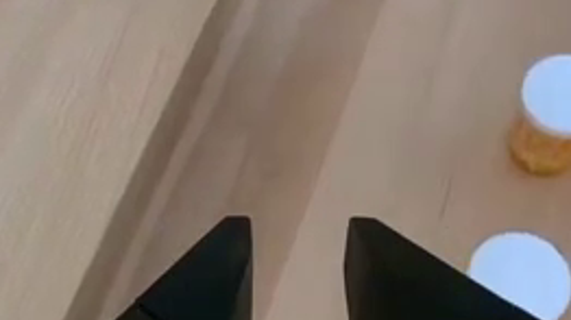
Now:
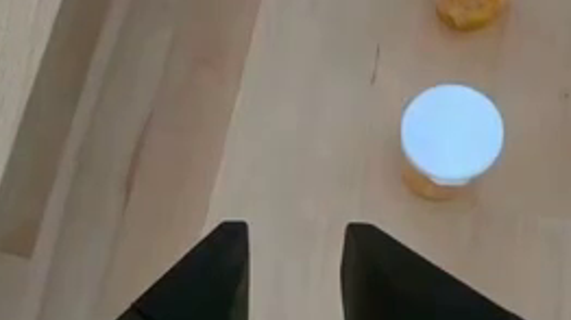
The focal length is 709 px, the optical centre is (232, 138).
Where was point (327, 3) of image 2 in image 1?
[404, 132]
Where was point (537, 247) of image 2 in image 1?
out of view
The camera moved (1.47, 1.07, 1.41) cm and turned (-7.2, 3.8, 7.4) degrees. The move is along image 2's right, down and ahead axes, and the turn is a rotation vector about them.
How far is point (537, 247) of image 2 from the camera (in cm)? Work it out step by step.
Same point in image 1: out of view, so can't triangulate
Depth by eye ≈ 36.0 cm
